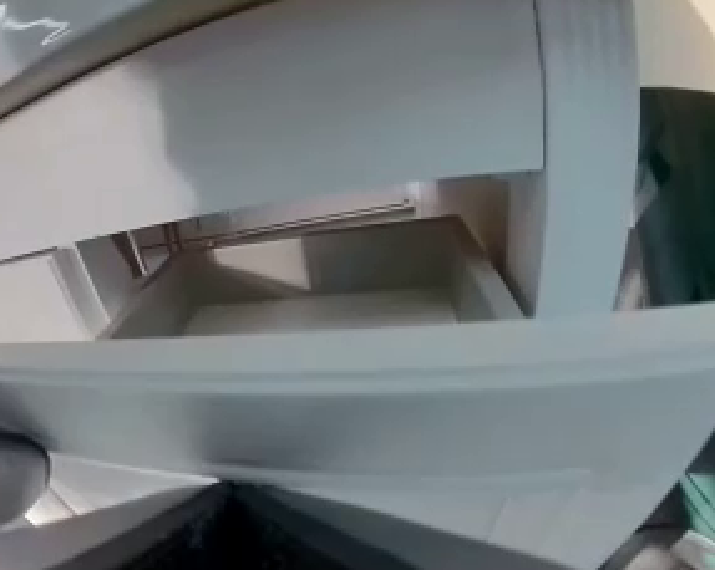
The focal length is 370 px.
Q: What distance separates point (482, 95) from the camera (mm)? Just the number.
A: 148
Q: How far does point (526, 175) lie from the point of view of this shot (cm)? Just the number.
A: 18.2
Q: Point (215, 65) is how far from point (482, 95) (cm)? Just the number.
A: 10.9
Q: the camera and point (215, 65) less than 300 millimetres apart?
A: yes
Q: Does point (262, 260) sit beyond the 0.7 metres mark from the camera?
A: no
